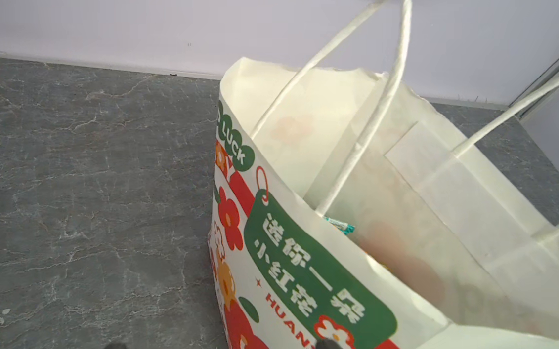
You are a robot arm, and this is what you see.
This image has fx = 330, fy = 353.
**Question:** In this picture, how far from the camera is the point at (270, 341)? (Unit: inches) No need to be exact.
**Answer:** 10

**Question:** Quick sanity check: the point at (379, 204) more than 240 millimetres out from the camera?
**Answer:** yes

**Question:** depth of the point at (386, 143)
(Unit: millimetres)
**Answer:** 304

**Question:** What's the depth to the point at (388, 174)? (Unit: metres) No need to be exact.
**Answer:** 0.31

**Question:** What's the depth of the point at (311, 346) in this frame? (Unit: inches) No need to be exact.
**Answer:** 8

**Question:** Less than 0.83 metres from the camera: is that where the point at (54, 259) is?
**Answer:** yes

